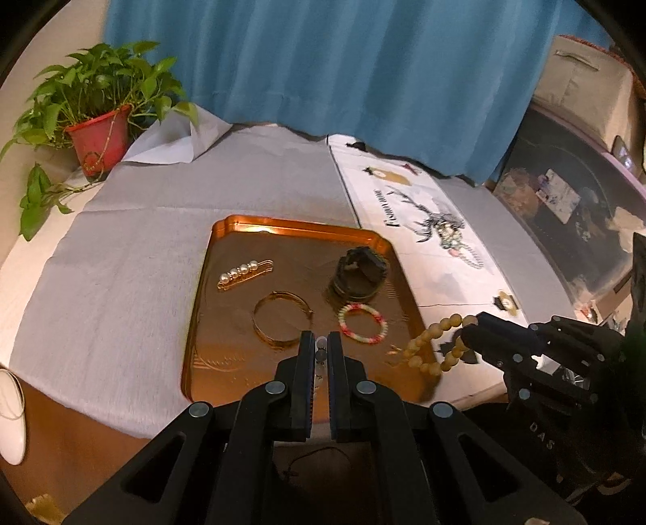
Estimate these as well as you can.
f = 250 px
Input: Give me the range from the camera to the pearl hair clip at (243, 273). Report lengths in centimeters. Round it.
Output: Roughly 28 cm from the viewpoint.
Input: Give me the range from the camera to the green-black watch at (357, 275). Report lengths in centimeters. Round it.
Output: Roughly 30 cm from the viewpoint.
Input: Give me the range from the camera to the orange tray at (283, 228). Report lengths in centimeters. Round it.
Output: Roughly 34 cm from the viewpoint.
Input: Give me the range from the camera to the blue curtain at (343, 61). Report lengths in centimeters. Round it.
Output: Roughly 44 cm from the viewpoint.
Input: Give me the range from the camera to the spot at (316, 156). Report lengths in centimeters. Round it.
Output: Roughly 55 cm from the viewpoint.
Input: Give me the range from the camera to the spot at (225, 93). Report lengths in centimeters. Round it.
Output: Roughly 46 cm from the viewpoint.
